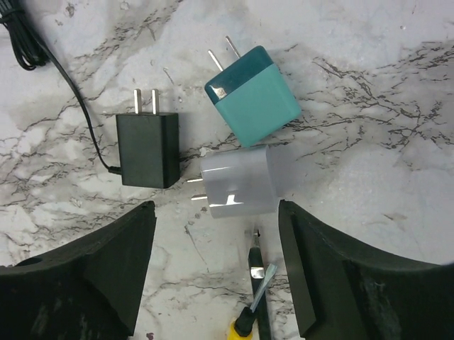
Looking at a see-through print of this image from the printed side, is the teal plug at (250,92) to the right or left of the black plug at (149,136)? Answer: right
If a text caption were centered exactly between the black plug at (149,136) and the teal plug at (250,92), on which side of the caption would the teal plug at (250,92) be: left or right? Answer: right
